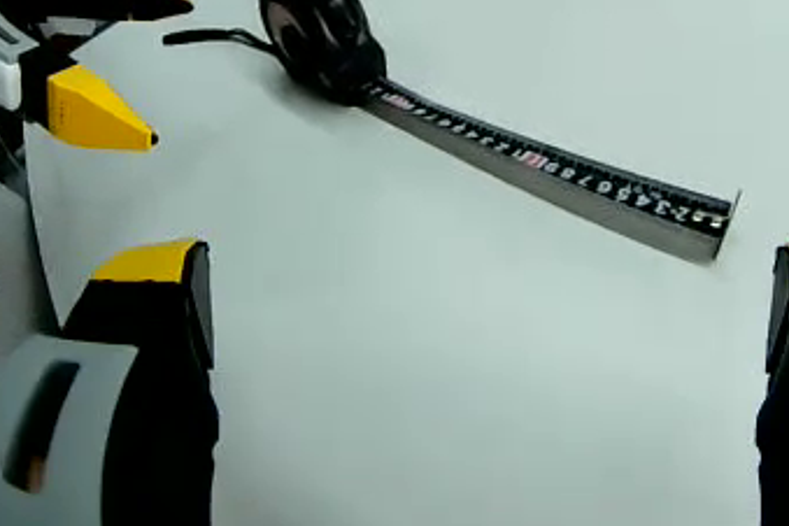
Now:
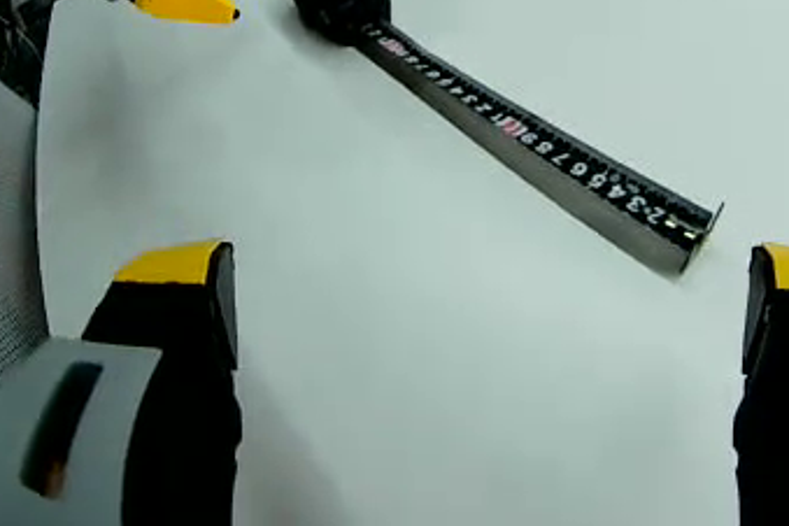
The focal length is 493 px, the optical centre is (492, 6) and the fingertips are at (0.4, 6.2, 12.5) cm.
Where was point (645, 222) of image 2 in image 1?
[675, 221]
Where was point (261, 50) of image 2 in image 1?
[259, 117]
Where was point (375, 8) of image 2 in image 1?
[371, 67]
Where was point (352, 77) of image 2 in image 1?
[359, 134]
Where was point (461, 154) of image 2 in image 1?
[487, 192]
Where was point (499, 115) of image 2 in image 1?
[518, 151]
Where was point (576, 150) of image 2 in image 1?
[597, 171]
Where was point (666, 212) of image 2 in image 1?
[691, 210]
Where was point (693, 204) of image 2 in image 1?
[712, 198]
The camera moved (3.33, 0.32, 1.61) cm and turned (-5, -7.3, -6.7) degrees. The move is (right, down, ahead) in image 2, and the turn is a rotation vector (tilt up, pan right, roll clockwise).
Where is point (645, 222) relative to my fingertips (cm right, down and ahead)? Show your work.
In image 1: (675, 221)
Lens distortion: significant, but it mostly cancels in the depth
With the camera's turn undone = (675, 221) rotated by (5, 7.3, 6.7) degrees = (717, 205)
Disparity in x = 717 - 645 = 72 px
Pixels from centre = 717 - 492 = 225 px
Depth = (focal length · move right - pixels from centre · move ahead) / disparity = (493 · 3.33 - 225 · 1.61) / 72 = (1641.69 - 362.25) / 72 = 1279.44 / 72 = 17.8 cm
Right of the camera ≈ 6.1 cm
Down from the camera ≈ 8.6 cm
Offset = (right, down, depth) - fingertips = (6.1, 8.6, 17.8) - (0.4, 6.2, 12.5) = (5.7, 2.4, 5.3) cm
Between the fingers? no
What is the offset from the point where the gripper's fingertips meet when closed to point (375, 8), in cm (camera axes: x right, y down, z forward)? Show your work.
In image 1: (371, 67)
Lens distortion: small
With the camera's turn undone = (371, 67) rotated by (5, 7.3, 6.7) degrees = (433, 12)
Disparity in x = 433 - 375 = 58 px
Pixels from centre = 433 - 492 = -59 px
Depth = (focal length · move right - pixels from centre · move ahead) / disparity = (493 · 3.33 - (-59) · 1.61) / 58 = (1641.69 - (-94.99)) / 58 = 1736.68 / 58 = 29.9 cm
Right of the camera = (x - centre x) · depth / focal length = (375 - 492) · 29.9 / 493 = -7.1 cm
Down from the camera = (y - centre y) · depth / focal length = (8 - 6) · 29.9 / 493 = 0.1 cm
Offset = (right, down, depth) - fingertips = (-7.1, 0.1, 29.9) - (0.4, 6.2, 12.5) = (-7.5, -6.1, 17.4) cm
Between the fingers? no
